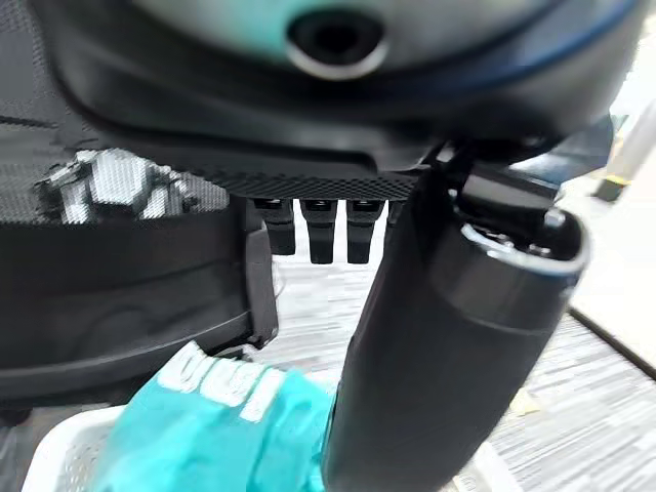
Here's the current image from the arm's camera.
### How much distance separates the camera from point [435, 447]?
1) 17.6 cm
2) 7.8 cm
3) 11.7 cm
2

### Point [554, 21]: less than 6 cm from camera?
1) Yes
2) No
1

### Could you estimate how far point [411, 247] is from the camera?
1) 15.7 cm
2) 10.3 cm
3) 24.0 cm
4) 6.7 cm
4

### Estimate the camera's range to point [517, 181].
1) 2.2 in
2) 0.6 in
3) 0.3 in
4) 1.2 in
1

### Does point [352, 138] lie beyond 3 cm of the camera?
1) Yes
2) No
1

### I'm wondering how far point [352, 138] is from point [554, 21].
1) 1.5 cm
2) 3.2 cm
2

